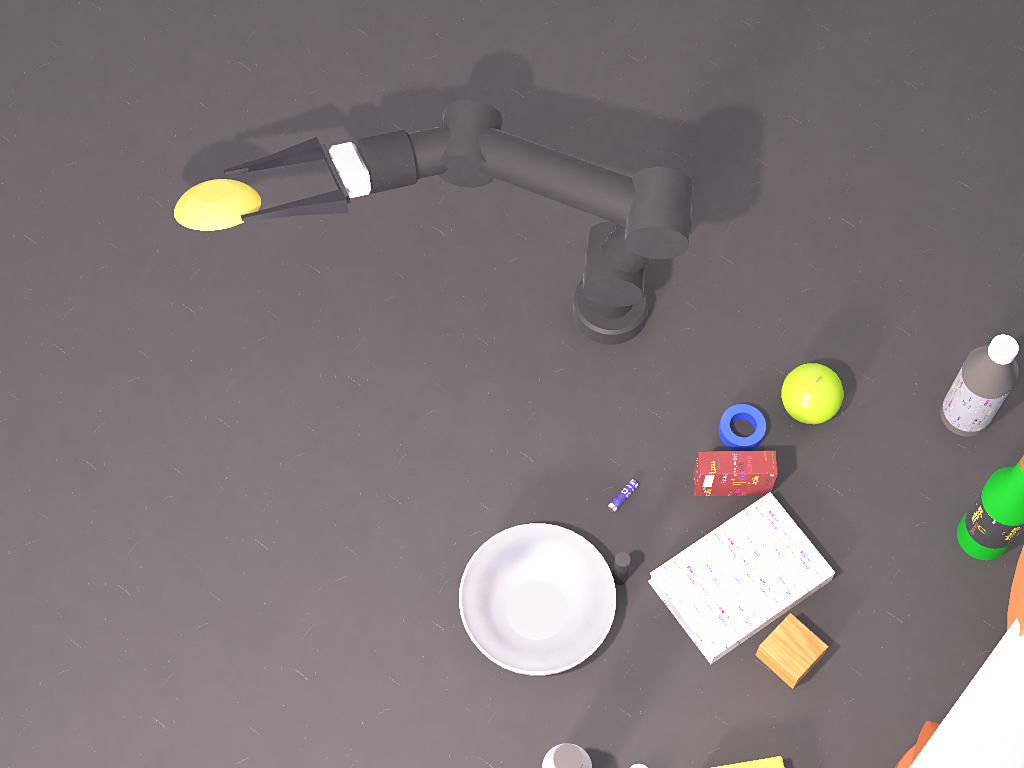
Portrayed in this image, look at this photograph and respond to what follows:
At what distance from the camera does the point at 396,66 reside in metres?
2.20

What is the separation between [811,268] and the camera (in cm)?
206.8

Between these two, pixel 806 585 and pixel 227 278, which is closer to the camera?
pixel 806 585

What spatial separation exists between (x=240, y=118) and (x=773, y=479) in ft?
2.75

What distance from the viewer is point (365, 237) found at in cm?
209.1

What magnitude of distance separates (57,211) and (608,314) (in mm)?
713

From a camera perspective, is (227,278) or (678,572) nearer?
(678,572)

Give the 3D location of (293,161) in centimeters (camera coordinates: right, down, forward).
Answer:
(-25.4, -25.8, 193.8)

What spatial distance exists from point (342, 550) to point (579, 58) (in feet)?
2.43

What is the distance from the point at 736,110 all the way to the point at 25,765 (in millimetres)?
1179

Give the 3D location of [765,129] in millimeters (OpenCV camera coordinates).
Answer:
(327, -329, 2154)

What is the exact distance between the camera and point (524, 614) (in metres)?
1.88

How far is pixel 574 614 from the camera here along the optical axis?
1.88m

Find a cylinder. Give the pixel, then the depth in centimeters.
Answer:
(621, 568), 184.4 centimeters

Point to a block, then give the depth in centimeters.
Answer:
[791, 650], 182.2 centimeters

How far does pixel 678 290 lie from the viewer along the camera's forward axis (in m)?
2.06

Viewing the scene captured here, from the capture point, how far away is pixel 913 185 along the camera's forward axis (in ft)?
6.94

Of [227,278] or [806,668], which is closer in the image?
[806,668]

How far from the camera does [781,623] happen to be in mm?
1835
